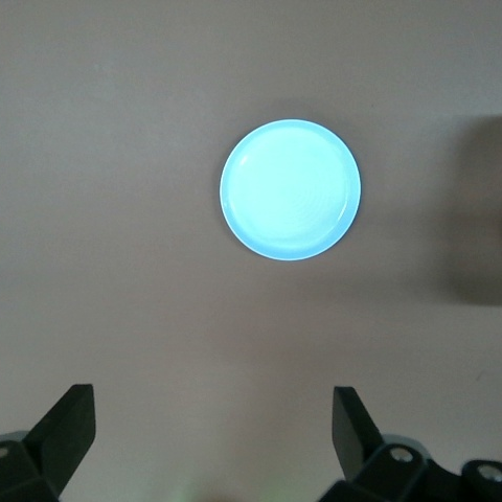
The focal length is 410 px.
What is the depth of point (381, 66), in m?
0.511
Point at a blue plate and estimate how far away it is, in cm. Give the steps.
Location: (290, 190)
Edge pixels: (240, 240), (340, 140)
Size in the image = sqrt((340 - 240)^2 + (240 - 140)^2) = 141 px
Actual size: about 18.4 cm
Distance from the camera = focal length * actual size / size in the image = 410 * 18.4 / 141 = 53.5 cm
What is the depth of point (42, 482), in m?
0.087
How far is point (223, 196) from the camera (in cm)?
54.7
